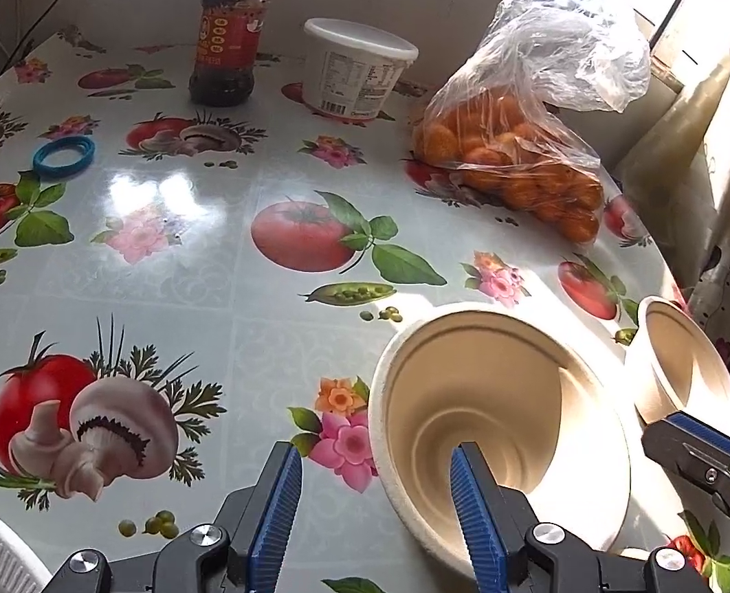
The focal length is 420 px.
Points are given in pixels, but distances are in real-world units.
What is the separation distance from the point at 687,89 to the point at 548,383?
2.112 ft

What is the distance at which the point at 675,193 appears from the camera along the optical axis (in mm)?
565

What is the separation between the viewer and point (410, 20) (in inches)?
18.49

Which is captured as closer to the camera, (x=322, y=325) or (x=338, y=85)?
(x=322, y=325)

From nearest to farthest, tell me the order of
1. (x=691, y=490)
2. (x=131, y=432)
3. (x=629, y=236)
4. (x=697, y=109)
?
(x=131, y=432) < (x=691, y=490) < (x=629, y=236) < (x=697, y=109)

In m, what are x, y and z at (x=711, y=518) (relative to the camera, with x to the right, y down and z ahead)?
(0.273, 0.162, 0.210)

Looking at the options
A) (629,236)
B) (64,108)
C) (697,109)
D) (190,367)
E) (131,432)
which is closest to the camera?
(131,432)

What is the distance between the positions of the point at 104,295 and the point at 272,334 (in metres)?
0.098

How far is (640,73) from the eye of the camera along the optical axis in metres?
0.250

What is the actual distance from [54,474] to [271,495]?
125 millimetres

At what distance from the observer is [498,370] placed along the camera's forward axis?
204 millimetres

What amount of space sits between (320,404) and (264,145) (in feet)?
0.771

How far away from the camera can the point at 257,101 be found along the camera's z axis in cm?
39.4

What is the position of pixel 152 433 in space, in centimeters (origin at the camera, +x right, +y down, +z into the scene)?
(-9.4, 5.8, 16.2)

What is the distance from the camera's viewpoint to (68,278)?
0.199m

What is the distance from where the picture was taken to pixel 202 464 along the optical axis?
0.161m

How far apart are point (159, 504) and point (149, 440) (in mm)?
29

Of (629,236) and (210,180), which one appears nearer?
(210,180)

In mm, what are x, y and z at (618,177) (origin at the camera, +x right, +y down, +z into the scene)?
(437, -220, 621)

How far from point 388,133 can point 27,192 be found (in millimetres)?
339

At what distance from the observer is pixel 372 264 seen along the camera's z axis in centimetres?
27.3

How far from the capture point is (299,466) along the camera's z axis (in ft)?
0.371

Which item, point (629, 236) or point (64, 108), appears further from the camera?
point (629, 236)
